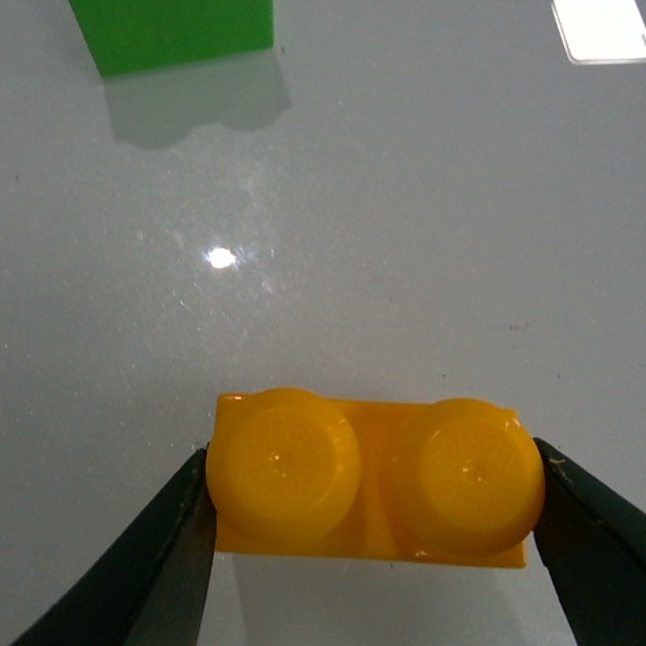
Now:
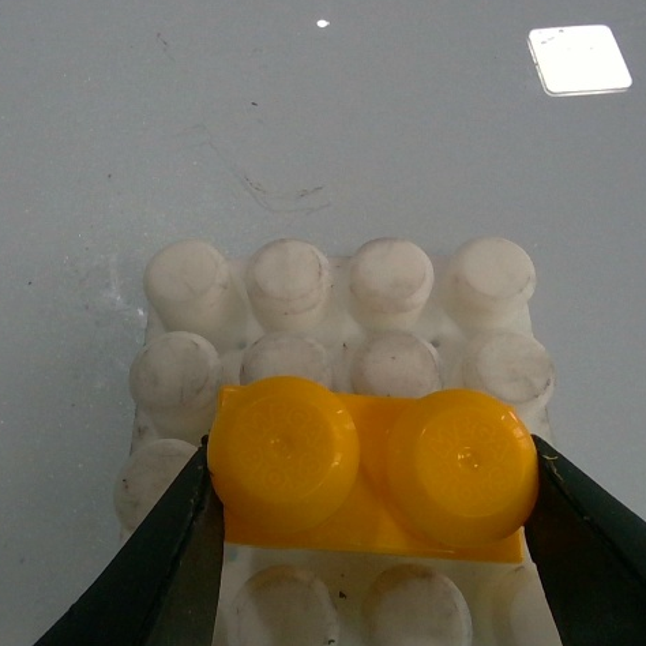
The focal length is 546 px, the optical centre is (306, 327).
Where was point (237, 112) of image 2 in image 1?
out of view
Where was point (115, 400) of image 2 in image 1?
out of view
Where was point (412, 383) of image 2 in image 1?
out of view
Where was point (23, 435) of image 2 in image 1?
out of view
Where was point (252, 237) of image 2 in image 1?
out of view
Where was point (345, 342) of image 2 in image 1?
out of view
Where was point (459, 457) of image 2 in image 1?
moved
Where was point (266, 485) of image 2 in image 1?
moved
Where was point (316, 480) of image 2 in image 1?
moved
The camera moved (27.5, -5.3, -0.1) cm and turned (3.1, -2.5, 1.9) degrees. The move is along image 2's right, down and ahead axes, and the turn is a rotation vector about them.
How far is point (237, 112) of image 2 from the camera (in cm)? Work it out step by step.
In image 1: out of view, so can't triangulate
Depth by eye ≈ 22.7 cm
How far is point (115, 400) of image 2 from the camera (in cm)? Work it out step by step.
In image 1: out of view, so can't triangulate
Depth by eye ≈ 17.6 cm
